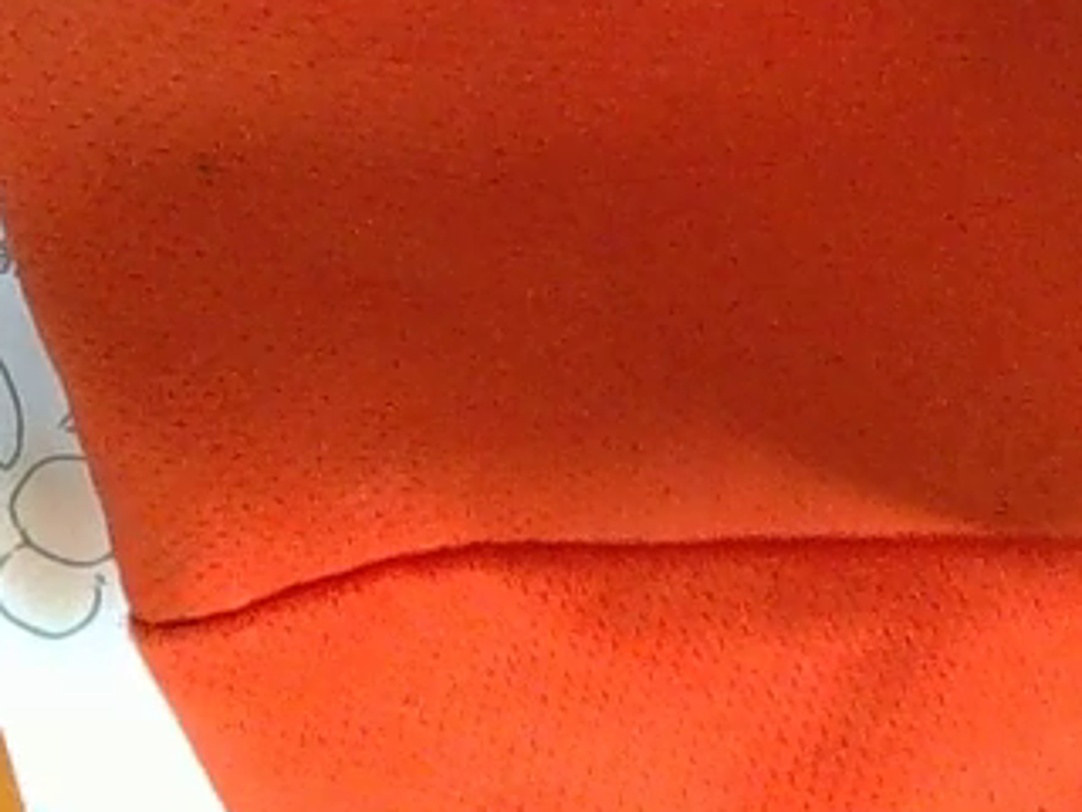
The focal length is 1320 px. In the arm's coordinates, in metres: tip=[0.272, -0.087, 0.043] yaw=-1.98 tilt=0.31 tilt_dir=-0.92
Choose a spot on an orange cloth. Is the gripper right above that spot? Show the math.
Orange cloth: pixel (806, 93)
Going straight down, the gripper lands at: (554, 675)
Gap right in the image: about 0.021 m
Gap up in the image: about 0.047 m
Image right, in the arm's axes = (cos(yaw), sin(yaw)) = (cos(-1.98), sin(-1.98)) = (-0.398, -0.917)
Image up, in the arm's axes = (-sin(yaw), cos(yaw)) = (0.917, -0.398)
Move = gap right * image right + gap up * image up = 0.021 * (-0.398, -0.917) + 0.047 * (0.917, -0.398) = (0.035, -0.038) m
Target = tip + move = (0.272, -0.087) + (0.035, -0.038) = (0.307, -0.125) m
Distance to move = sqrt(0.035^2 + (-0.038)^2) = 0.052 m
Lined up (within 0.02 m)? 0.052 >= 0.02, so no
